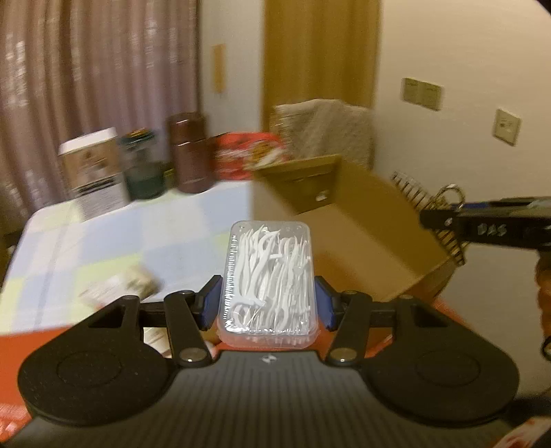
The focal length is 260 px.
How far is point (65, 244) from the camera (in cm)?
44.4
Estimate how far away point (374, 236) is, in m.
0.50
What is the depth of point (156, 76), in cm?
115.4
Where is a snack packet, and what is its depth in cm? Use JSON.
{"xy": [248, 151], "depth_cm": 66.9}
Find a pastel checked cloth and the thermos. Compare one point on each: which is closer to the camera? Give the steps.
Pastel checked cloth: pixel (137, 241), depth: about 47.7 cm
Thermos: pixel (189, 155), depth: about 58.7 cm
Comparison: 47.7 < 58.7
Closer: pastel checked cloth
